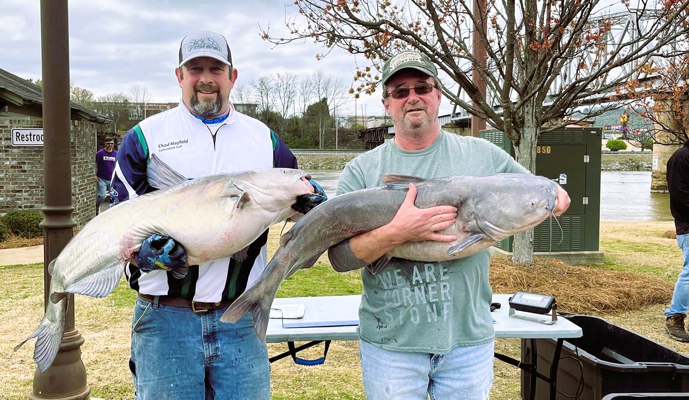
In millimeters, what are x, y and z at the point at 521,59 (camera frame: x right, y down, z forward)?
(2696, -2144, 8500)

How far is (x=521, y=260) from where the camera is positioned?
8977 millimetres

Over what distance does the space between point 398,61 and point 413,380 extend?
1552 mm

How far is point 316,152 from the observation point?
73500mm

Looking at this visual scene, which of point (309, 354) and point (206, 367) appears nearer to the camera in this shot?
point (206, 367)

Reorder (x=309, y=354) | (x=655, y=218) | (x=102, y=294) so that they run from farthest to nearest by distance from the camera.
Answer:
(x=655, y=218), (x=309, y=354), (x=102, y=294)

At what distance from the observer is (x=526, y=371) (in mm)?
4480

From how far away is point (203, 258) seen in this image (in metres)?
2.46

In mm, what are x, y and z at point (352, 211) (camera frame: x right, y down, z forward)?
(39, 53, 2637)

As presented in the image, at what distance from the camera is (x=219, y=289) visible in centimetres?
270

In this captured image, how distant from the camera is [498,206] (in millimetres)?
2473

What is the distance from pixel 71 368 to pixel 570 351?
3.64m

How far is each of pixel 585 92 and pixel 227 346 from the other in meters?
7.65

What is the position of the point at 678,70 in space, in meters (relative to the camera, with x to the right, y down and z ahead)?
(5.55, -2.15, 9.25)

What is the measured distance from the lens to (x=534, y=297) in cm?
420

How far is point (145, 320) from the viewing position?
106 inches

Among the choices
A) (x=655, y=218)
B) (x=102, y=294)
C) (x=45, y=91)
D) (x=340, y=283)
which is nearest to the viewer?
(x=102, y=294)

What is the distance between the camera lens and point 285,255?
2.53 m

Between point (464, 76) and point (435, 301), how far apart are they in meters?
6.14

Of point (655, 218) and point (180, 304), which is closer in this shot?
point (180, 304)

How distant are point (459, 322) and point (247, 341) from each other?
3.45 feet

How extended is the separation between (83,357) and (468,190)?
4784 millimetres

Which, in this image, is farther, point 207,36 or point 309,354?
point 309,354
